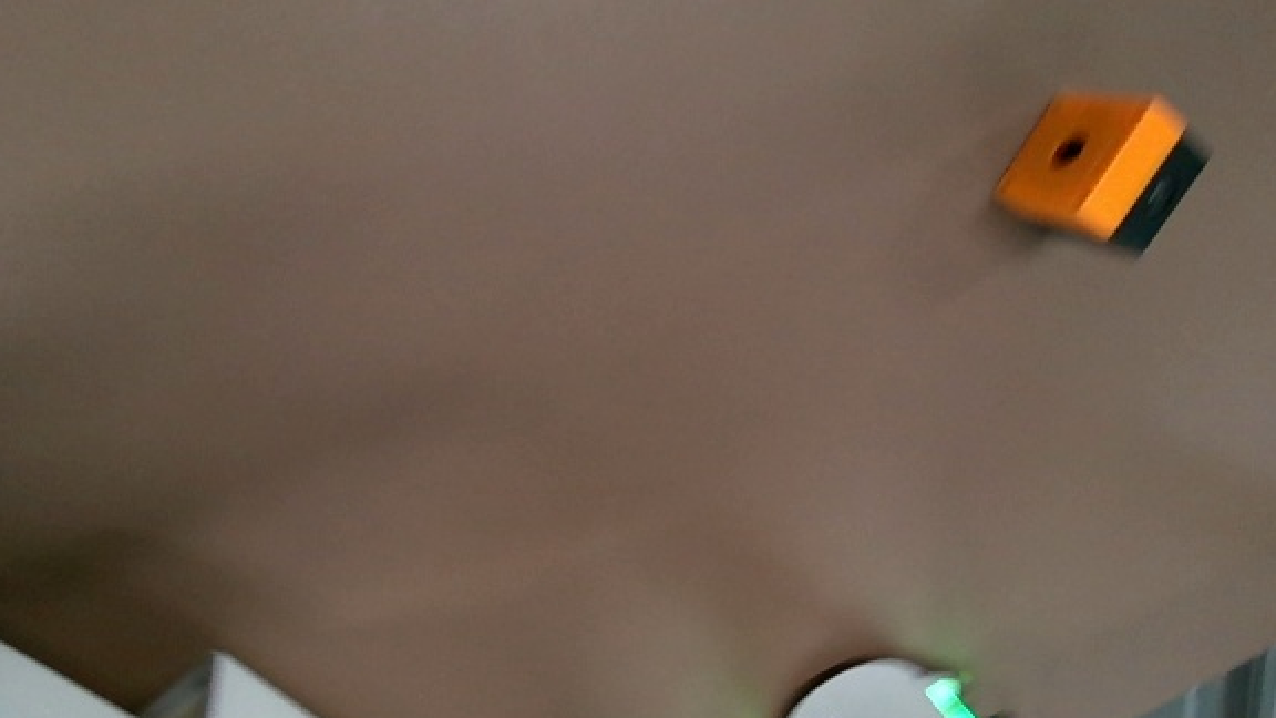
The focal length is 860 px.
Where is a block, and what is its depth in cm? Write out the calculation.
Position in the image: (1104, 169)
Edges: (1037, 123), (1172, 211)
Size in pixels = sqrt((1172 - 1037)^2 + (211 - 123)^2) = 161 px
Physical size ≈ 9.9 cm
Distance = focal length * physical size / size in pixels = 860 * 9.9 / 161 = 52.9 cm
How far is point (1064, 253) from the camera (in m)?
0.608
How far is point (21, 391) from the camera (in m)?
0.448
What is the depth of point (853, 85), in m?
0.513
